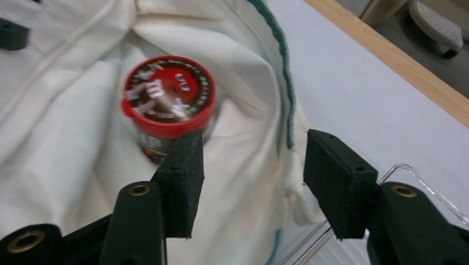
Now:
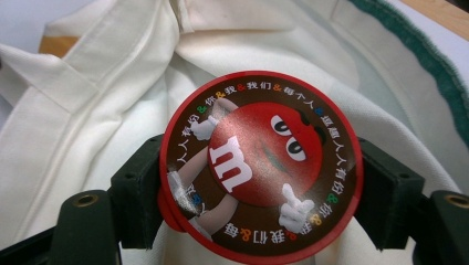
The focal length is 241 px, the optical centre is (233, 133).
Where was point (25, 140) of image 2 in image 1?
[4, 63]
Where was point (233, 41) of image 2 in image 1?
[176, 22]
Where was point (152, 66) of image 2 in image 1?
[112, 31]
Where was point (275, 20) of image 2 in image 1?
[209, 11]
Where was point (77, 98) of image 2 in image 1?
[48, 45]
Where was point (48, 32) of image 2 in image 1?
out of view
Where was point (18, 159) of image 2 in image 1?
out of view
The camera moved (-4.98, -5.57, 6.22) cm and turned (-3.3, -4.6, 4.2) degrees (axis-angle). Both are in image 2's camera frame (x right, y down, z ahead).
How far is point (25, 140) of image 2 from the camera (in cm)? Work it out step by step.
In image 1: (4, 63)
Lens distortion: small
With the camera's turn undone = (4, 63) rotated by (3.3, 4.6, -4.2) degrees = (30, 69)
Disparity in y = 69 - 140 = -71 px
Pixels from centre = 69 - 133 = -64 px
Depth = (focal length * move down - pixels from centre * move ahead) / disparity = (241 * (-5.57) - (-64) * 6.22) / (-71) = (-1342.37 - (-398.08)) / (-71) = -944.29 / (-71) = 13.3 cm
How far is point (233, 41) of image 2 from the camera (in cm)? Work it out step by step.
In image 1: (176, 22)
Lens distortion: small
With the camera's turn undone = (176, 22) rotated by (3.3, 4.6, -4.2) degrees = (186, 11)
Disparity in x = 186 - 233 = -47 px
Pixels from centre = 186 - 233 = -47 px
Depth = (focal length * move right - pixels from centre * move ahead) / disparity = (241 * (-4.98) - (-47) * 6.22) / (-47) = (-1200.18 - (-292.34)) / (-47) = -907.84 / (-47) = 19.3 cm
